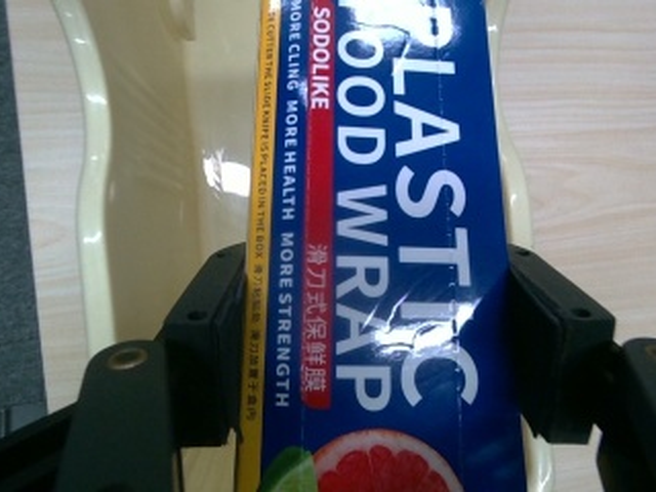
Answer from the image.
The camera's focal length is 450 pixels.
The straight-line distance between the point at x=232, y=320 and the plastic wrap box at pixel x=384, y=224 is 4 cm.
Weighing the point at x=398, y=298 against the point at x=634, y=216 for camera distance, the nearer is the point at x=398, y=298.
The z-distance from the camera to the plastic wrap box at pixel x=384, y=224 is 9 cm.
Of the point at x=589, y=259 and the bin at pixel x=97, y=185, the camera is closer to the bin at pixel x=97, y=185.
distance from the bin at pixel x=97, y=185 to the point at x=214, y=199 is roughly 14 cm
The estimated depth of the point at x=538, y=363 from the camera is 8 cm.
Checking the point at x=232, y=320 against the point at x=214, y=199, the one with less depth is the point at x=232, y=320.
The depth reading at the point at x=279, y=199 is 9 cm.
